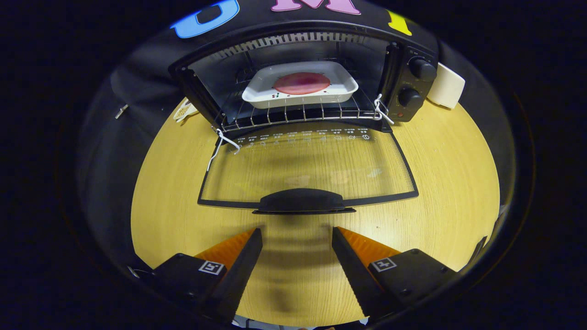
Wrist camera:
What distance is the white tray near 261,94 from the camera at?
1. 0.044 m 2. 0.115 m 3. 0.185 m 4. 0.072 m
3
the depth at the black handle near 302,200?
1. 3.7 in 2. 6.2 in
2
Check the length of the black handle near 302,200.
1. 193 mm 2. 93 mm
2
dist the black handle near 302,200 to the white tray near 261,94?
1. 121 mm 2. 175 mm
2
